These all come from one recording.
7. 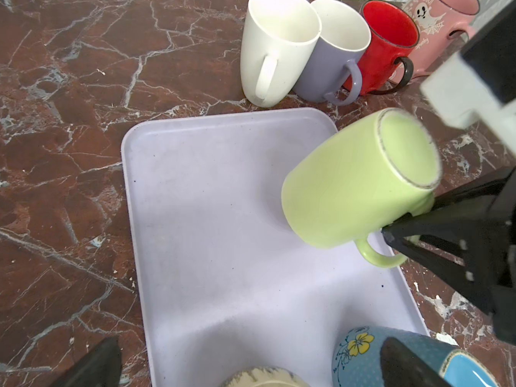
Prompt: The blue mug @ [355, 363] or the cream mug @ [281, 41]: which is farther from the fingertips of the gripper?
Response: the cream mug

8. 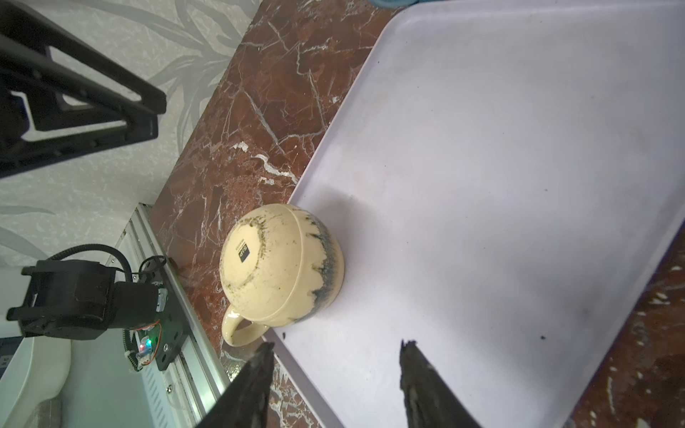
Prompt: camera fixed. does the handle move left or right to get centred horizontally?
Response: right

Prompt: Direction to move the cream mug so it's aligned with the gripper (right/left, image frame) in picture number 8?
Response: right

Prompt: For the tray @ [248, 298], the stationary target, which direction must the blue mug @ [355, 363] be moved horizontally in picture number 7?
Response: left

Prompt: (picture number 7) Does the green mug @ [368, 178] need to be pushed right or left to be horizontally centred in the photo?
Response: left

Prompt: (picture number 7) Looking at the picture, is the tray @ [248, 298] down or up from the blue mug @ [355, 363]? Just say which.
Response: up

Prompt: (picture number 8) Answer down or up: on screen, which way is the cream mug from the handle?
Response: up

